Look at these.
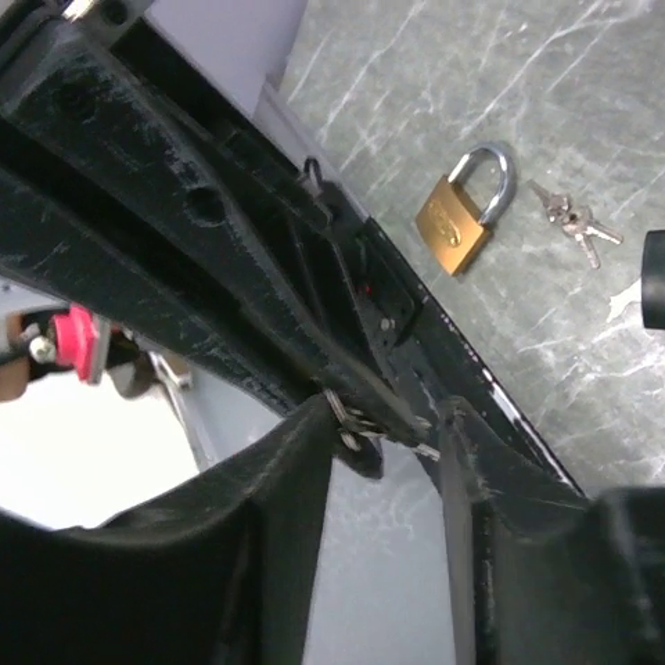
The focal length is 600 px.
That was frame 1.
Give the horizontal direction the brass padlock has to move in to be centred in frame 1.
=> left
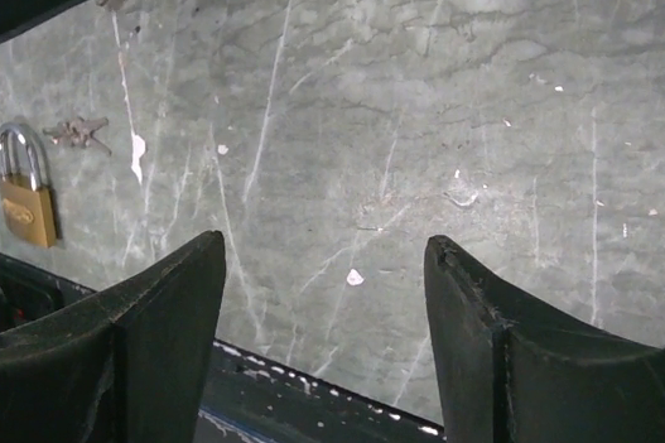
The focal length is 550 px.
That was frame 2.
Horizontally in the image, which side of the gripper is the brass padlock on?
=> left
